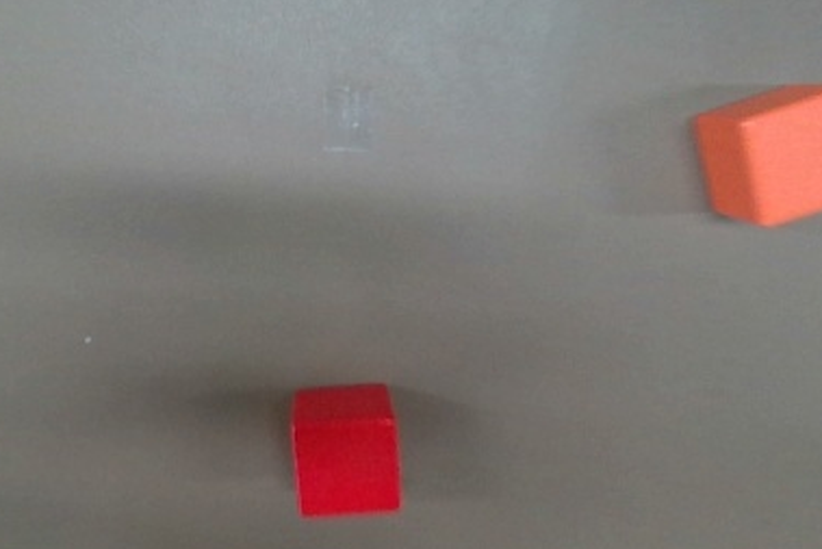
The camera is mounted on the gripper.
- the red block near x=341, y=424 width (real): 2 in.
